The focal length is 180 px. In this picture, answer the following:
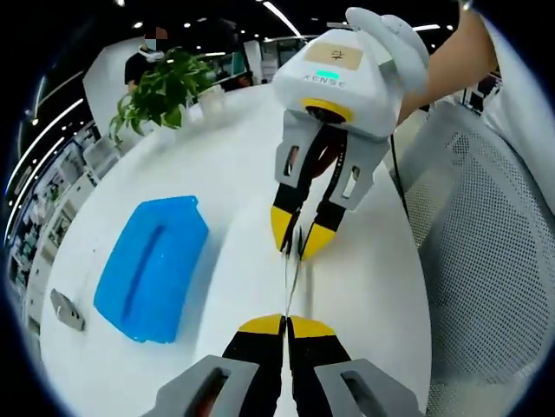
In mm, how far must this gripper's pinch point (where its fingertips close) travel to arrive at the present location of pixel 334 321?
53

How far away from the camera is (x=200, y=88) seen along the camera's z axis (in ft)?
1.325

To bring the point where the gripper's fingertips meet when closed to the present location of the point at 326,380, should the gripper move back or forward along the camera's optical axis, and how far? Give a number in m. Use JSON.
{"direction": "back", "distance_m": 0.070}

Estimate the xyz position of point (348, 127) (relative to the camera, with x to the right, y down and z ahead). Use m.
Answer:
(0.039, -0.064, 0.102)

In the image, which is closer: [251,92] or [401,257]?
[401,257]

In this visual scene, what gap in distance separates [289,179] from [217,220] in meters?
0.133

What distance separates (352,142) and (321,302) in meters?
0.137

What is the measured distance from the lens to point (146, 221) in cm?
21.5

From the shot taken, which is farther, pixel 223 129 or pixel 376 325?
pixel 223 129

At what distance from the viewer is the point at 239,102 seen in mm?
748

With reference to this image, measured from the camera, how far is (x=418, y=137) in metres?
0.206

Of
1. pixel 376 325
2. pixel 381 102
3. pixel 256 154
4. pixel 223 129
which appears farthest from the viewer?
pixel 223 129

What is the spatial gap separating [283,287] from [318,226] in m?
0.068

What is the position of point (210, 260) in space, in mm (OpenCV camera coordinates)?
(-90, 40, 197)

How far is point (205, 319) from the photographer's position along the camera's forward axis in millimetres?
153

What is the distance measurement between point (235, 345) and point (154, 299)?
10.9cm

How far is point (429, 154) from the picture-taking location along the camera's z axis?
191 mm

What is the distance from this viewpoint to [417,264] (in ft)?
0.530

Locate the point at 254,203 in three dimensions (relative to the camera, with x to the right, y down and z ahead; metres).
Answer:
(-0.046, -0.030, 0.246)

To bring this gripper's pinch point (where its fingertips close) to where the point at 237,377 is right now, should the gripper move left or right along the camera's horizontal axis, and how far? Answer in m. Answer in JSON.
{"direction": "left", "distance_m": 0.021}

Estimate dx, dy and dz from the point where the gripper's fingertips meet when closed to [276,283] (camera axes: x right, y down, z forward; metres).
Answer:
(-0.015, -0.002, 0.056)

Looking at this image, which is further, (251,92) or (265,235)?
(251,92)

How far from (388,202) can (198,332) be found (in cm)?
27.5

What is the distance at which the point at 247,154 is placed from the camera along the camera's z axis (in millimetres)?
343

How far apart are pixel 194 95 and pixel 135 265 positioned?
1.751 ft

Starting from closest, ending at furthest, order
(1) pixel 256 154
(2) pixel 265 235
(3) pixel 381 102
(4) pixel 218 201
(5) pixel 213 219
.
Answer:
(3) pixel 381 102, (2) pixel 265 235, (5) pixel 213 219, (4) pixel 218 201, (1) pixel 256 154

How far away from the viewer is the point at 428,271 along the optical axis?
166 millimetres
